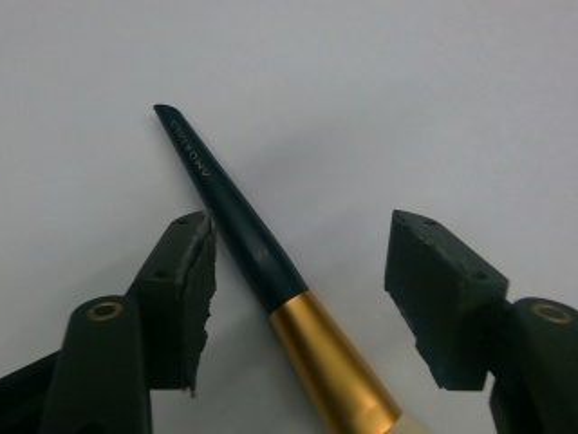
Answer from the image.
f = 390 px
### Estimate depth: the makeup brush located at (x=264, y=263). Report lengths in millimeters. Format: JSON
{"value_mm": 136}

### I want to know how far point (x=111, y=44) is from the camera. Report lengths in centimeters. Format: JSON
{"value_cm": 18.9}

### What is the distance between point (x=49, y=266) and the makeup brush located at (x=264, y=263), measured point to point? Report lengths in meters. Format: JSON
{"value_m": 0.086}

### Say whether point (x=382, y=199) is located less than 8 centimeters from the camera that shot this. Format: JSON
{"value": false}

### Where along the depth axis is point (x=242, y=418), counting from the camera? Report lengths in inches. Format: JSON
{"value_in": 5.2}

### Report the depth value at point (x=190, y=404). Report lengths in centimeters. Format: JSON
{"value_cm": 13.2}

